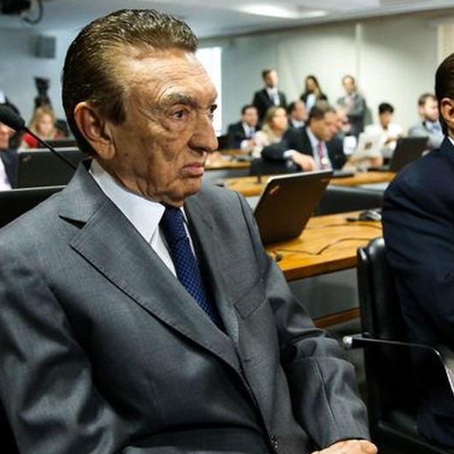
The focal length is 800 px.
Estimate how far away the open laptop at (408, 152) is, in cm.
537.1
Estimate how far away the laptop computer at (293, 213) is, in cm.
268.0
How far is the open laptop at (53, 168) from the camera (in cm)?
290.8
